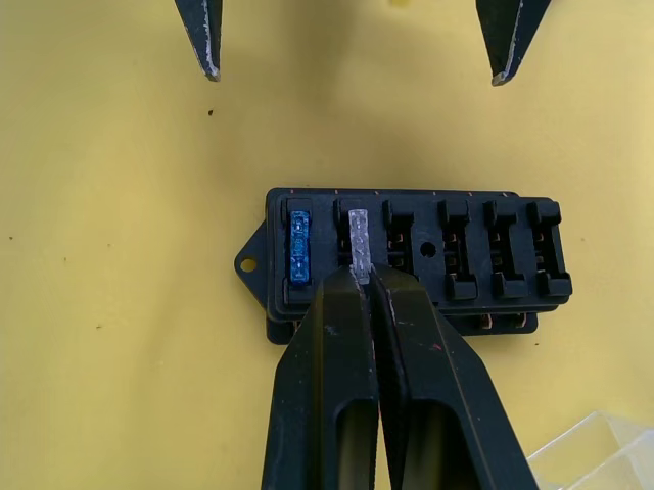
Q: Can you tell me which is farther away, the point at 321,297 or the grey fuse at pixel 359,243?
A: grey fuse at pixel 359,243
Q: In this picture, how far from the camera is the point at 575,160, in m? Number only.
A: 0.168
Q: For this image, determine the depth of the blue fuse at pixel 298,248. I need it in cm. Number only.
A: 11.2
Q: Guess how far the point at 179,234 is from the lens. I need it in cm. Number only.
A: 13.3
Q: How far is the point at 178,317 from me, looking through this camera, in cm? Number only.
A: 12.8
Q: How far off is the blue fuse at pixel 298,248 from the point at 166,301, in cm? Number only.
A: 5.0
